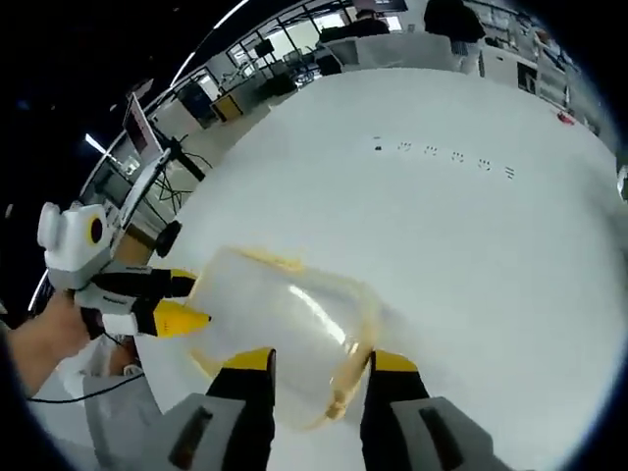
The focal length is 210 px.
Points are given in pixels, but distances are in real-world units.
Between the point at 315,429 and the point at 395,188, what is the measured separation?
27.8 cm

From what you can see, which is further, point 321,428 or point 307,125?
point 307,125

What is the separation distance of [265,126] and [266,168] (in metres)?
0.277

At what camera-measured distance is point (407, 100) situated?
32.4cm

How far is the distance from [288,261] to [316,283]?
51 mm

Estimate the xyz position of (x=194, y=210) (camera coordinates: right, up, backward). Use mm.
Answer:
(-315, 108, -467)

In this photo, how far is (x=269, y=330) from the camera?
0.653ft

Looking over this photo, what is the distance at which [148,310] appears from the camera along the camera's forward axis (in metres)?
0.115

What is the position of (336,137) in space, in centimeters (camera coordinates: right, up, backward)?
(3.8, 21.2, -34.2)

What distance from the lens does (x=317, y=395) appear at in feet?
0.476

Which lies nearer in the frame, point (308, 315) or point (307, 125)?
point (308, 315)

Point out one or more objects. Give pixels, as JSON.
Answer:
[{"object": "yellow latch", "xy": [348, 388]}]

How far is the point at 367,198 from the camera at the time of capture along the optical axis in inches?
9.64

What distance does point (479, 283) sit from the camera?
0.480 ft

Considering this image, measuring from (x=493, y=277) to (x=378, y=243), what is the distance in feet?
0.419

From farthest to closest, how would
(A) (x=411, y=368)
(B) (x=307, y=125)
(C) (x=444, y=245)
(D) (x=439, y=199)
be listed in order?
(B) (x=307, y=125)
(D) (x=439, y=199)
(C) (x=444, y=245)
(A) (x=411, y=368)

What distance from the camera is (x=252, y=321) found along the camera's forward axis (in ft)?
0.699

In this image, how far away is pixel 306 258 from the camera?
242 millimetres
